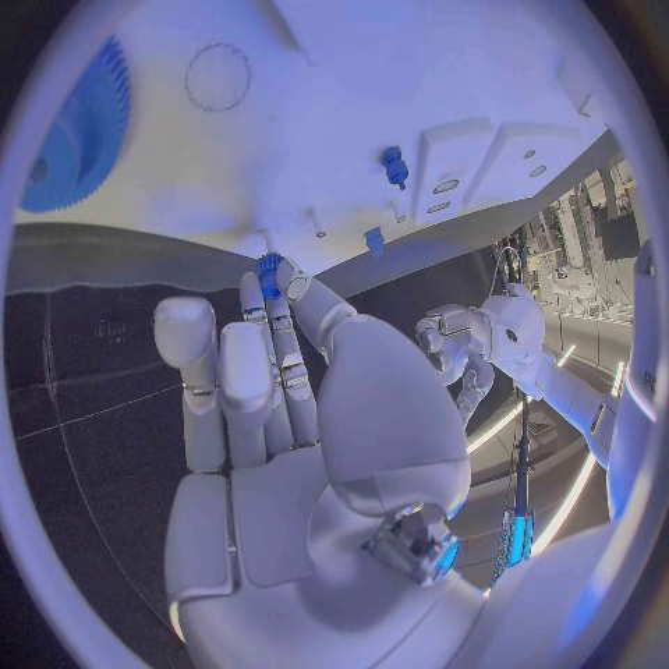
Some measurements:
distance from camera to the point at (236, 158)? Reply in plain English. From where the picture was taken, the point at (236, 158) is about 6.9 centimetres away.
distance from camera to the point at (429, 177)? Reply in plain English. From where the picture was taken, the point at (429, 177) is about 11.1 centimetres away.
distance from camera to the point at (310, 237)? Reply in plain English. From where the picture was taken, the point at (310, 237) is about 17.8 centimetres away.
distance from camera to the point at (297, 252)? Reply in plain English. From where the picture was taken, the point at (297, 252) is about 20.3 centimetres away.
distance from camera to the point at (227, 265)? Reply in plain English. From where the picture was taken, the point at (227, 265) is about 17.7 centimetres away.
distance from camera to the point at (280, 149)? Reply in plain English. From where the picture was taken, the point at (280, 149) is about 7.5 centimetres away.
